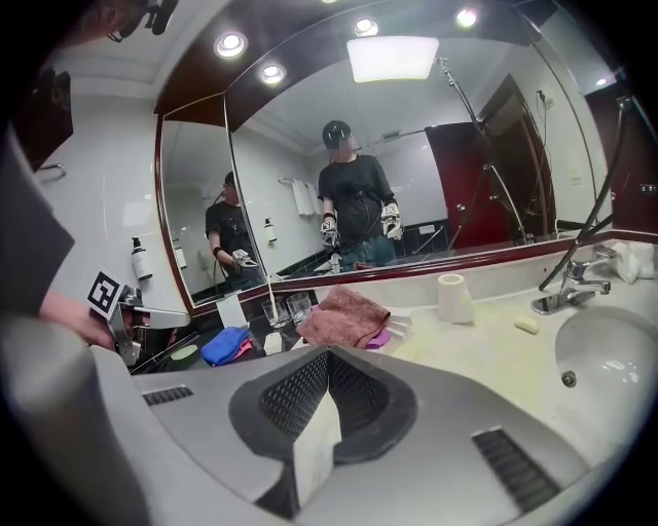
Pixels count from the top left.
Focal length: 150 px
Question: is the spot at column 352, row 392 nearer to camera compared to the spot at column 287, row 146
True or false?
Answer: true

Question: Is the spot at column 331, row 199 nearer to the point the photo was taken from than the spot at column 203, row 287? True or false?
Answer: true

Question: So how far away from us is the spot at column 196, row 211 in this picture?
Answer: 1.5m

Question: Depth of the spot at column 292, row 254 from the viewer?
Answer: 1.3m

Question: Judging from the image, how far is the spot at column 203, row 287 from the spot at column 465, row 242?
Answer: 2.9m

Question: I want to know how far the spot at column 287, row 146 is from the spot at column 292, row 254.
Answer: 1.2m

